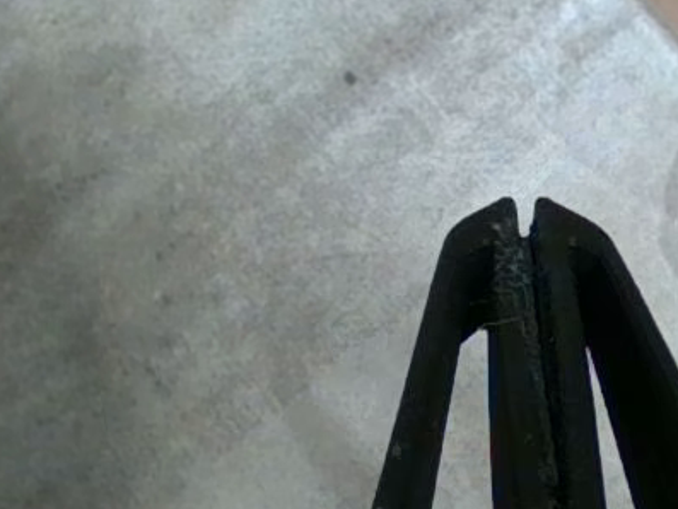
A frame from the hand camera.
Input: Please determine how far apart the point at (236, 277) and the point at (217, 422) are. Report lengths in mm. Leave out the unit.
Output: 97
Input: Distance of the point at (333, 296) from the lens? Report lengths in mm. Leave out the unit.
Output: 738
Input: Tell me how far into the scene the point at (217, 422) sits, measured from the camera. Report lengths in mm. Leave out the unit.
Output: 721
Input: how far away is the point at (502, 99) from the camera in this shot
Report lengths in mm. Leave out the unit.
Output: 765
